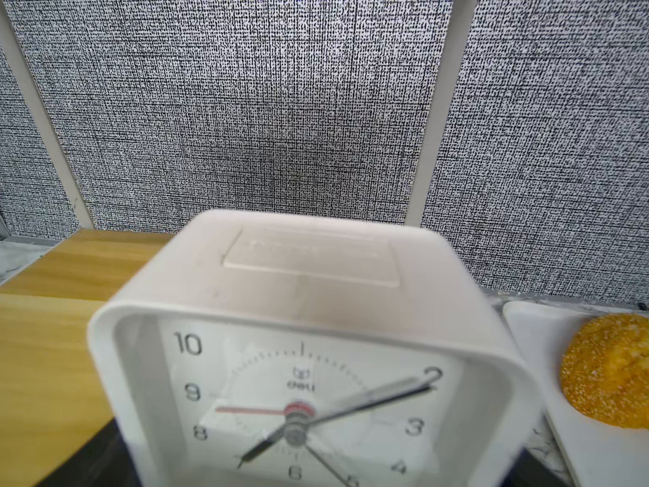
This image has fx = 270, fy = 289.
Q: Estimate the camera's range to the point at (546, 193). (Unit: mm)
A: Its depth is about 401 millimeters.
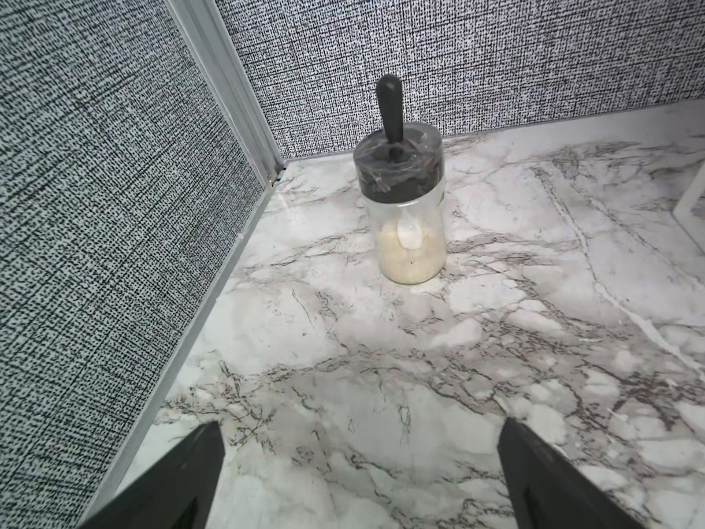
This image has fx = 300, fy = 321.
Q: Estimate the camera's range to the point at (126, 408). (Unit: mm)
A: Its depth is about 296 millimeters.
